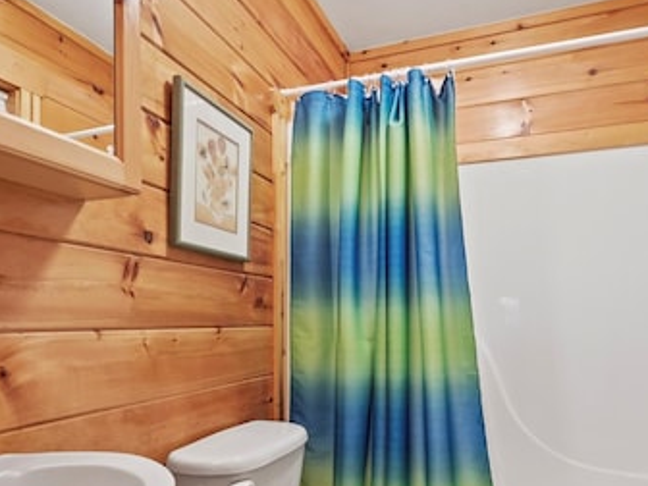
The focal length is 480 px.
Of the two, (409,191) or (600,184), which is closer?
(409,191)

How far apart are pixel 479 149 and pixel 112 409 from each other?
183 cm

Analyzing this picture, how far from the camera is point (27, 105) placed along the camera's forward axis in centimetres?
82

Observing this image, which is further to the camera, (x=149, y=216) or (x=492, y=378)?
(x=492, y=378)

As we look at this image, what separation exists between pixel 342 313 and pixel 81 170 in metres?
0.92

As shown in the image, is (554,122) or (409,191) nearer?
(409,191)

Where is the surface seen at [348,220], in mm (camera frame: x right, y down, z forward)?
(81, -63, 1602)

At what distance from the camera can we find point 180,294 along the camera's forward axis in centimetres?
125

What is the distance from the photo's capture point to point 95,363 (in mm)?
984

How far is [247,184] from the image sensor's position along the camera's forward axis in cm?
157

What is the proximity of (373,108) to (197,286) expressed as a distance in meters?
0.84

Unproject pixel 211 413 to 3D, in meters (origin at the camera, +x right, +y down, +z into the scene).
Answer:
(-0.32, 0.49, 1.31)

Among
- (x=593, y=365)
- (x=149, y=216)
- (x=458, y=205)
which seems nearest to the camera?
(x=149, y=216)

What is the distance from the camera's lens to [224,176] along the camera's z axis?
1450 millimetres

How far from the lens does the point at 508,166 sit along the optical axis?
2.16 metres

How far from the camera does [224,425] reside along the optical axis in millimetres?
1365

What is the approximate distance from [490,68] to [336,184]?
1030 millimetres

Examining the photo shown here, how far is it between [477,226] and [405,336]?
0.87 metres

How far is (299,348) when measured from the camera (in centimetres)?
162

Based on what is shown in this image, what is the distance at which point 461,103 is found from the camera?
2.27 m

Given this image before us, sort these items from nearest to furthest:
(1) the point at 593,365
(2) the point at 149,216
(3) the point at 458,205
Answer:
1. (2) the point at 149,216
2. (3) the point at 458,205
3. (1) the point at 593,365

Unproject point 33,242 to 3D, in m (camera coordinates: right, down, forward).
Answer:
(-0.53, 0.00, 0.90)

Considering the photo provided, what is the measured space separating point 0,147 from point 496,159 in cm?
192
